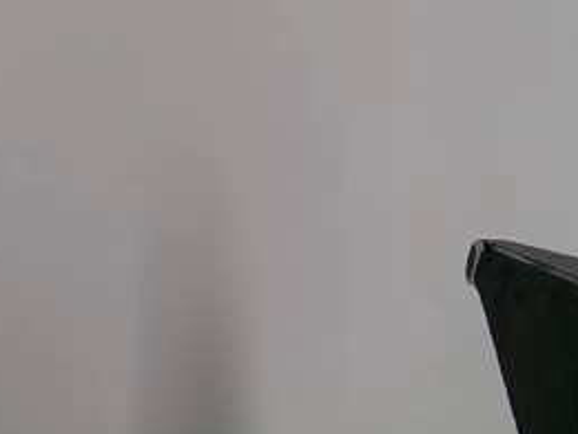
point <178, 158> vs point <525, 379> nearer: point <525, 379>
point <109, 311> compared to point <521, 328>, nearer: point <521, 328>
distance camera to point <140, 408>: 137mm
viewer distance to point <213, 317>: 153mm
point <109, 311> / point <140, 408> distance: 17mm
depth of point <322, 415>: 150mm
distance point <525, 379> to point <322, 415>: 60mm
